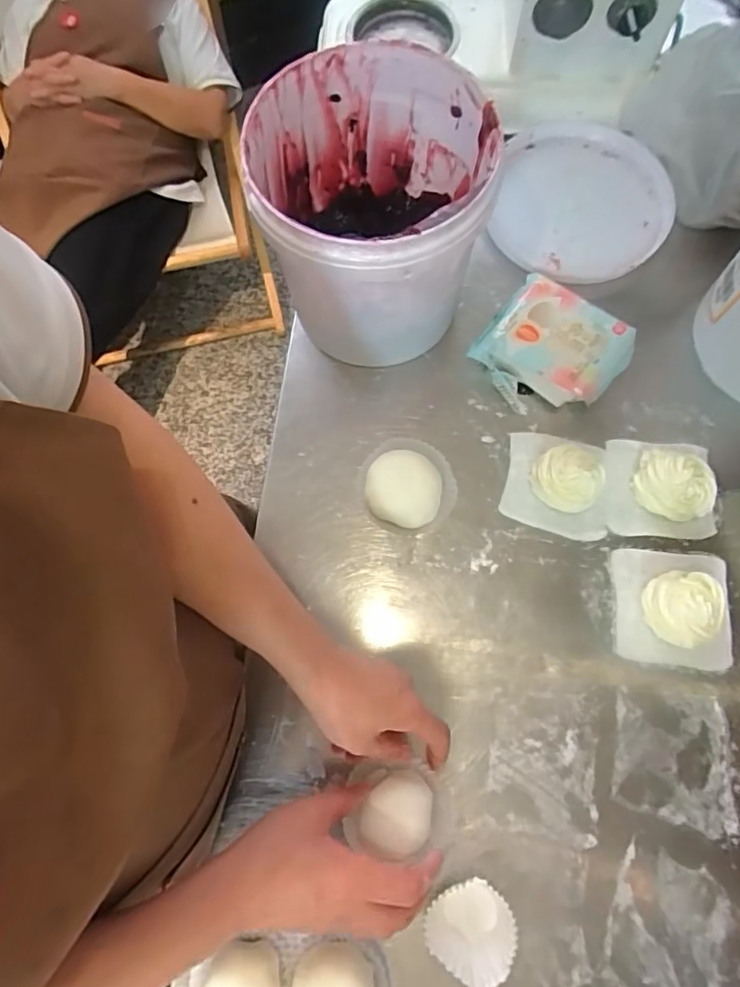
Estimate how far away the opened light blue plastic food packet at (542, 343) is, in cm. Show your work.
Edge pixels: (591, 303), (509, 406)
Physical size: about 13.2 cm
Size in pixels = sqrt((591 - 509)^2 + (406 - 303)^2) = 132 px
Focal length: about 550 px
Distance = focal length * physical size / size in pixels = 550 * 13.2 / 132 = 55.0 cm
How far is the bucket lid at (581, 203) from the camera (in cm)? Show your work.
Edge pixels: (489, 218), (675, 217)
Physical size: about 21.1 cm
Size in pixels = sqrt((675 - 489)^2 + (218 - 217)^2) = 186 px
Distance = focal length * physical size / size in pixels = 550 * 21.1 / 186 = 62.4 cm
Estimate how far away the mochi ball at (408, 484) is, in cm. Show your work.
Edge pixels: (403, 449), (403, 528)
Physical size: about 7.4 cm
Size in pixels = 528 - 449 = 79 px
Distance = focal length * physical size / size in pixels = 550 * 7.4 / 79 = 51.5 cm
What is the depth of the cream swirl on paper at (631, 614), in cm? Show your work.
Edge pixels: (613, 617), (729, 617)
Physical size: about 9.9 cm
Size in pixels = 729 - 613 = 116 px
Distance = focal length * physical size / size in pixels = 550 * 9.9 / 116 = 46.9 cm
